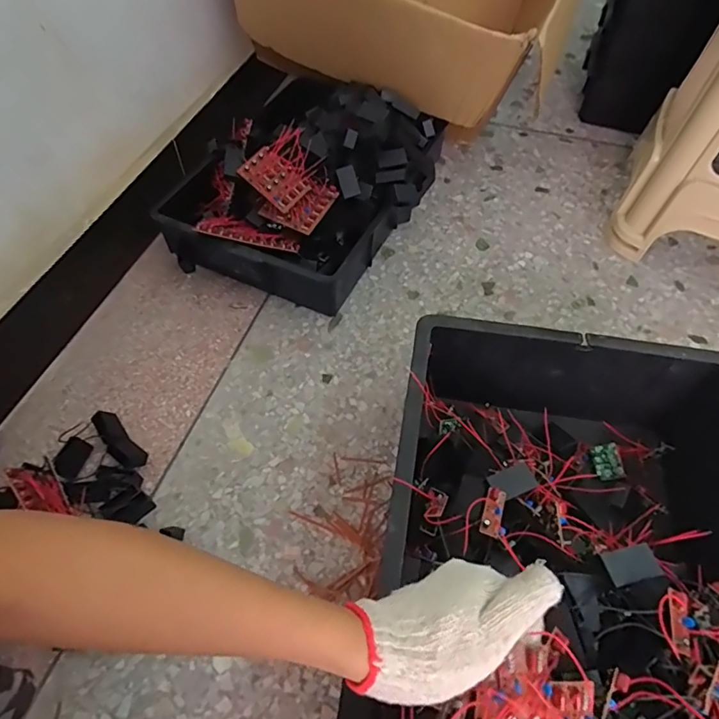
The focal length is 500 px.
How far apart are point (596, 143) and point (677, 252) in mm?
353

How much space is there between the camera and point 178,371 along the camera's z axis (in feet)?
2.465

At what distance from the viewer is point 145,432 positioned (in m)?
0.692

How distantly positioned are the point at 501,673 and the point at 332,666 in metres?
0.109

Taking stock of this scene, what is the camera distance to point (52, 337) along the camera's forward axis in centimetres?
74.0

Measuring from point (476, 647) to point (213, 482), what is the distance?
0.445 metres

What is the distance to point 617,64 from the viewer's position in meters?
1.037

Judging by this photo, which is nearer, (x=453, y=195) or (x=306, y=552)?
(x=306, y=552)

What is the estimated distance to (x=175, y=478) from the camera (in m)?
0.653

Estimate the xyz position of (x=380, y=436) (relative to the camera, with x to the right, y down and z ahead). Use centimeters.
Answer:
(2.9, 10.8, 69.9)

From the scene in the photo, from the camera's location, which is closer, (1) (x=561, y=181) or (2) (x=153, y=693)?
(2) (x=153, y=693)

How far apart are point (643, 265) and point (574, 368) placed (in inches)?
16.40

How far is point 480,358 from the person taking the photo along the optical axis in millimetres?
615

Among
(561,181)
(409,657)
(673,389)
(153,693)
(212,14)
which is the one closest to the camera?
(409,657)

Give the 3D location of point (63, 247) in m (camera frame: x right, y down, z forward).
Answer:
(-0.429, -0.162, 0.720)

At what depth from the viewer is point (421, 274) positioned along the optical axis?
0.878m

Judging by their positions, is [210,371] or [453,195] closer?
[210,371]

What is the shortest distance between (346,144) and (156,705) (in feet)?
2.572

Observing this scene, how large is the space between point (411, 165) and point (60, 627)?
2.724 ft

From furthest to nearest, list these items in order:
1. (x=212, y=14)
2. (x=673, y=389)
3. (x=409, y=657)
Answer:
(x=212, y=14) > (x=673, y=389) > (x=409, y=657)

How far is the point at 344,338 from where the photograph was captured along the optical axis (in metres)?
0.791

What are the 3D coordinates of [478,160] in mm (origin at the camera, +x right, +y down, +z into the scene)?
(252, -424, 1059)

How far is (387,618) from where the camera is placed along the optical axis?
0.303 m
